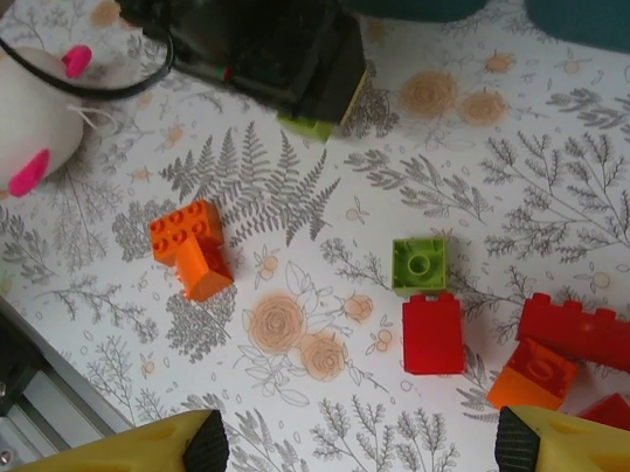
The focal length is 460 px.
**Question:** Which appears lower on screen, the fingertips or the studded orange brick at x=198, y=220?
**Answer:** In the image, the fingertips appear lower than the studded orange brick at x=198, y=220.

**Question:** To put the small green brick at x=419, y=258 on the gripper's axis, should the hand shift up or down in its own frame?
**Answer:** To aim directly at the small green brick at x=419, y=258, the end effector must shift, in its own frame, down.

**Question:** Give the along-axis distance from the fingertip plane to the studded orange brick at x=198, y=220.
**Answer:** Approximately 23.8 centimetres.

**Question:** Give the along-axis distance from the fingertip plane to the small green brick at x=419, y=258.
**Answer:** Approximately 17.9 centimetres.

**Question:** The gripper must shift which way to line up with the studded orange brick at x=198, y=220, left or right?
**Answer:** Left, I think.

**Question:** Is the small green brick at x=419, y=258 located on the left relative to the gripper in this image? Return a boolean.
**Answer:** False

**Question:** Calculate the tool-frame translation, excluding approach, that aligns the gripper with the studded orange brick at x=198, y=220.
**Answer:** Move the gripper 11.3 centimetres to the left and 4.3 centimetres down.

